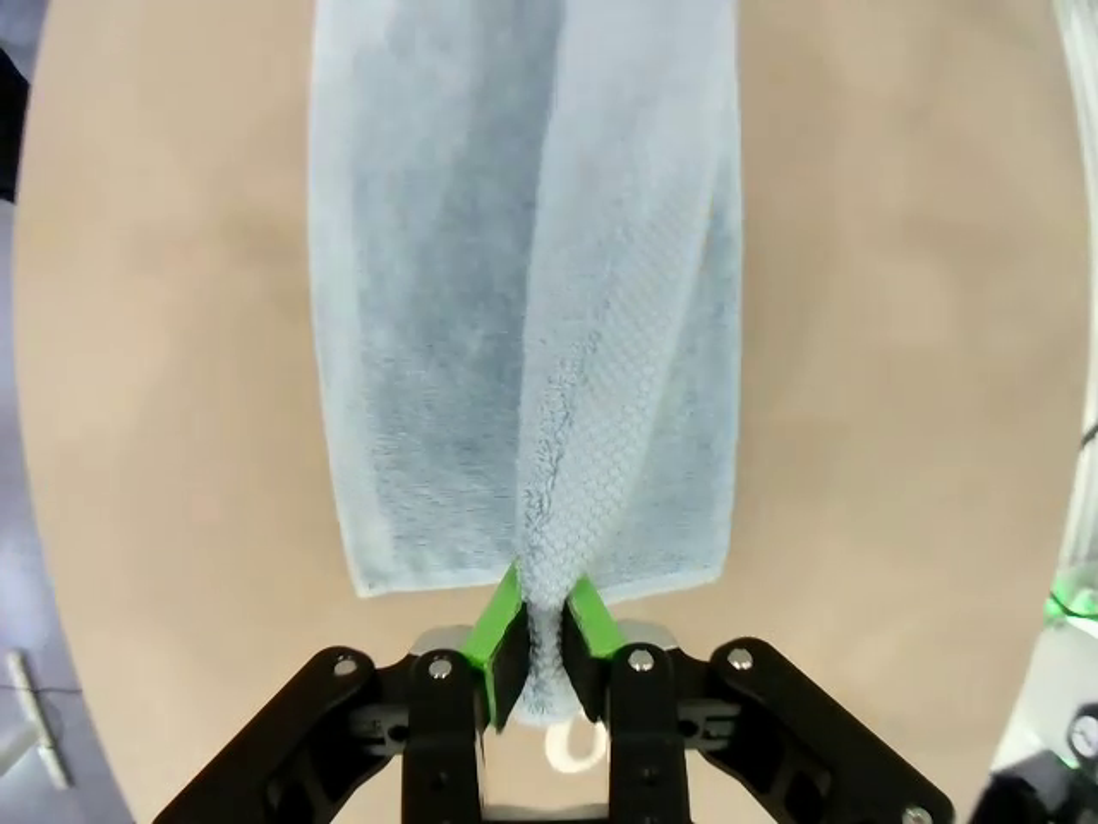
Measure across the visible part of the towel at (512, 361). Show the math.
Actual size ≈ 17.5 cm
Edges: (318, 361), (738, 361)
Size in pixels = 738 − 318 = 420 px
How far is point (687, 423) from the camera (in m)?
0.256
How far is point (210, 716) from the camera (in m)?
0.276
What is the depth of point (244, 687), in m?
0.273
